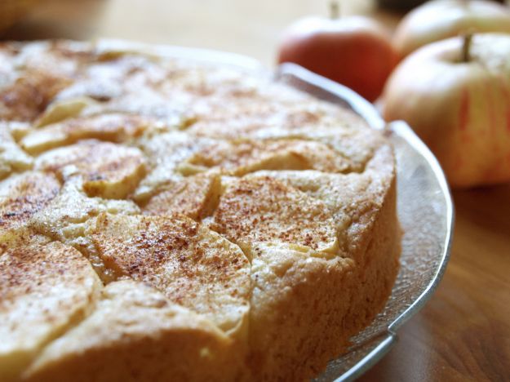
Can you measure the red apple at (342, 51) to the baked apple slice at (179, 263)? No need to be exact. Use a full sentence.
A straight line from the red apple at (342, 51) to the baked apple slice at (179, 263) would be 10 inches long.

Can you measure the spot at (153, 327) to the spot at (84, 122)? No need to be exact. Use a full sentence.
A straight line from the spot at (153, 327) to the spot at (84, 122) would be 6 inches long.

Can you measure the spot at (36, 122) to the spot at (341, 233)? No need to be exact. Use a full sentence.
A straight line from the spot at (36, 122) to the spot at (341, 233) would be 6 inches long.

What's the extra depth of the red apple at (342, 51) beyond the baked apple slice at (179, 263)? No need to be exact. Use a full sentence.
Along the optical axis, the red apple at (342, 51) is offset behind the baked apple slice at (179, 263) by 8 inches.

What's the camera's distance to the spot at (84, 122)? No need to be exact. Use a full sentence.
The spot at (84, 122) sits 15 inches from the camera.

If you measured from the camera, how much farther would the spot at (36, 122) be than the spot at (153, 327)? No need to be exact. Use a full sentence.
Along the optical axis, the spot at (36, 122) is offset behind the spot at (153, 327) by 5 inches.

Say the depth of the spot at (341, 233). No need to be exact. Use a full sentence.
The distance between the camera and the spot at (341, 233) comes out to 13 inches.

